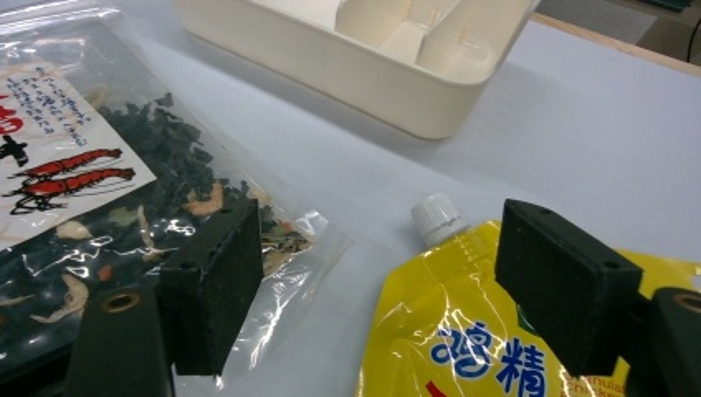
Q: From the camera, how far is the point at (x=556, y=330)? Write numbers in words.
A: eight centimetres
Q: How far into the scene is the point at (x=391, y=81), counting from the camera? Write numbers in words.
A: nineteen centimetres
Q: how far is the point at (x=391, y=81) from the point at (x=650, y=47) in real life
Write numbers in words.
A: one hundred eighty-one centimetres
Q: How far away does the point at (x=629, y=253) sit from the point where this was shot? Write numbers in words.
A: seventeen centimetres
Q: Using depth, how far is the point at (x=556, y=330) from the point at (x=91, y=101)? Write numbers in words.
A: twenty-five centimetres
